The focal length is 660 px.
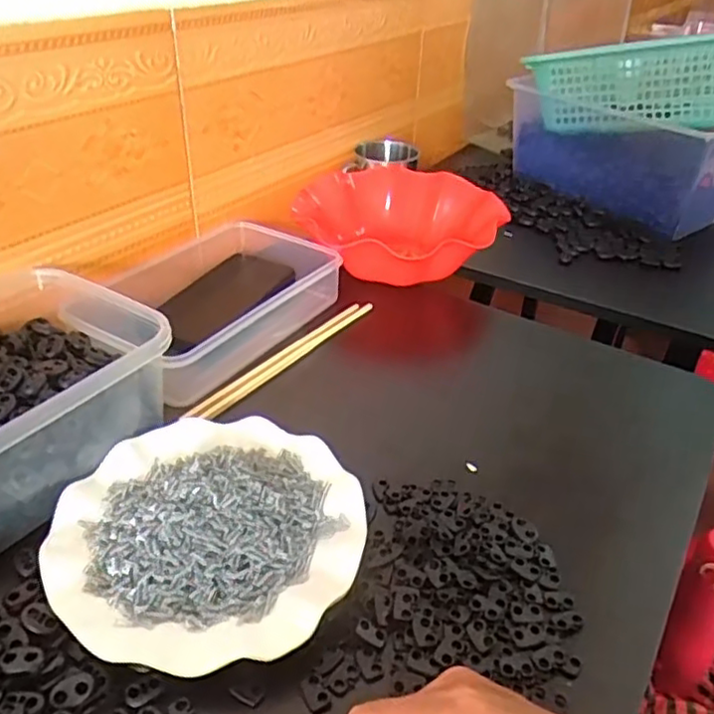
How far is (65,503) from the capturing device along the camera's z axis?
0.407 meters

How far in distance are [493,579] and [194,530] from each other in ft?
0.584

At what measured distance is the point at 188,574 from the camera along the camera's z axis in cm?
37.0

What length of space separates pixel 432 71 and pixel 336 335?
622mm

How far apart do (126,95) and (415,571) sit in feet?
1.461

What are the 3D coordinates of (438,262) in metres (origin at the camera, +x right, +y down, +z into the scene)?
(0.081, -0.095, 0.659)

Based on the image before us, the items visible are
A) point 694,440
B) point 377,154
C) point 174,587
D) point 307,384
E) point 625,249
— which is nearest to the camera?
point 174,587

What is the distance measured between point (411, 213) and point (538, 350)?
27.1 centimetres

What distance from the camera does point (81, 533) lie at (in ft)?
1.314

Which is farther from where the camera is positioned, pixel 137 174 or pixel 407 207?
pixel 407 207

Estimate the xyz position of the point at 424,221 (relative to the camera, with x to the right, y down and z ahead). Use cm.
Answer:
(8.0, -16.2, 79.0)

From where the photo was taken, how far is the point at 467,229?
75.1 cm

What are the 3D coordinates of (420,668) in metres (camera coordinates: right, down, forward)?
(0.033, 0.164, 0.347)

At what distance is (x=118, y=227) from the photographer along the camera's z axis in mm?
596

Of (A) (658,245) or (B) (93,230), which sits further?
(A) (658,245)

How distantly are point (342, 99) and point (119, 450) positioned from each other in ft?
1.829

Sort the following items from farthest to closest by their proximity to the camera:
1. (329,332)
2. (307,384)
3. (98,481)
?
(329,332) > (307,384) > (98,481)

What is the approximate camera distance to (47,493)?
414 mm

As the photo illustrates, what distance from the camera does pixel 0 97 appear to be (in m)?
0.471

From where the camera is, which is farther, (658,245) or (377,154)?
(377,154)

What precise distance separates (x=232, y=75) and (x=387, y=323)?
0.954 ft

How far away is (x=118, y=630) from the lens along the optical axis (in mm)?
349

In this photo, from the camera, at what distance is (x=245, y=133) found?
0.699 metres
